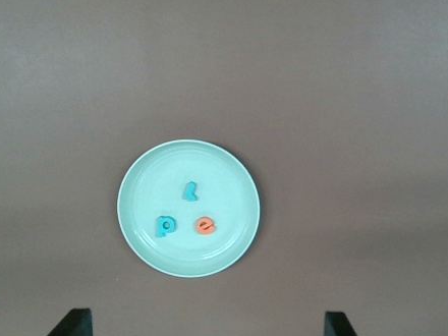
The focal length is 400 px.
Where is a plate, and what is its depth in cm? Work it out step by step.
Pixel: (188, 201)
Opposite edges: (117, 208), (259, 208)
Size in the image = 259 - 117 = 142 px
True size ~ 19.9 cm
Depth = focal length * true size / size in the image = 400 * 19.9 / 142 = 56.1 cm
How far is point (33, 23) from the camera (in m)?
0.53
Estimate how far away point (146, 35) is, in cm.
53.1
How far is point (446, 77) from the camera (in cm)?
53.5
